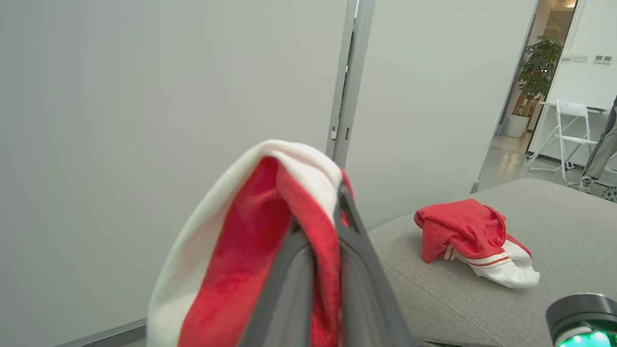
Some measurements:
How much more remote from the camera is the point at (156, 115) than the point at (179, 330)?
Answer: 0.406 m.
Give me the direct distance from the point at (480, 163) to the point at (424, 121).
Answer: 0.590 m.
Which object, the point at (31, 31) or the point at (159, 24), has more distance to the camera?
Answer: The point at (159, 24).
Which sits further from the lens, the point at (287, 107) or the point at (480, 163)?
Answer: The point at (480, 163).
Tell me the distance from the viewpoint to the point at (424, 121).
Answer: 0.971 m.
